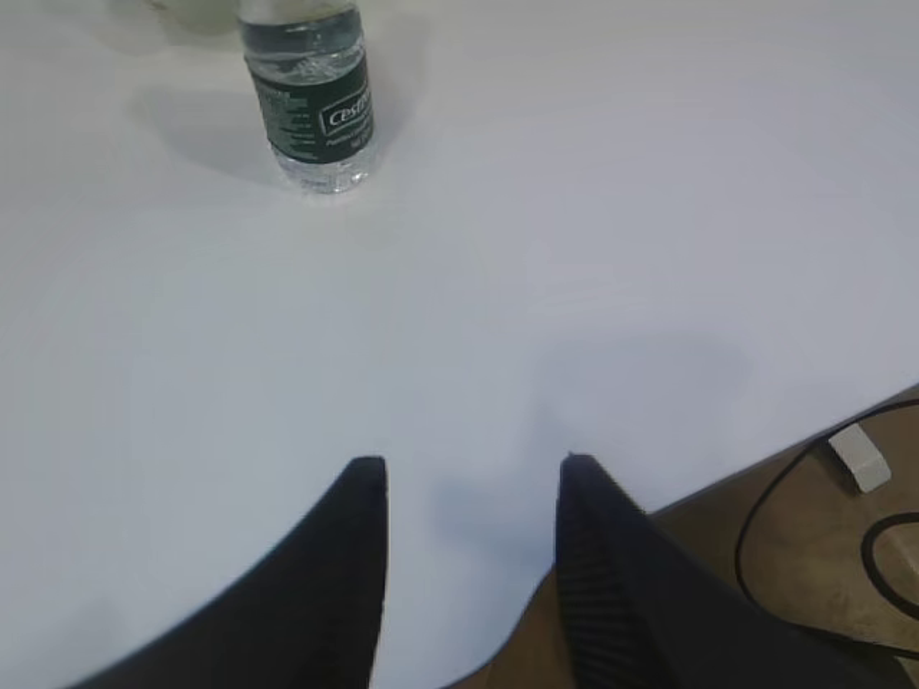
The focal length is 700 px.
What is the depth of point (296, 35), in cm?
32.3
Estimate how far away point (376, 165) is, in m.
0.424
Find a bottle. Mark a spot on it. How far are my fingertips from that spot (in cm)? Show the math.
Where the fingertips would meet: at (473, 506), depth: about 12.0 cm
Bottle: at (305, 43), depth: about 32.7 cm
Forward = object depth - fingertip depth = 32.7 - 12.0 = 20.7 cm
Right of the fingertips: about -7.4 cm
Down from the fingertips: about -15.9 cm
Straight-line distance = sqrt(forward^2 + right^2 + down^2) = sqrt(20.7^2 + (-7.4)^2 + (-15.9)^2) = 27.1 cm
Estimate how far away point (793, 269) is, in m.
0.394
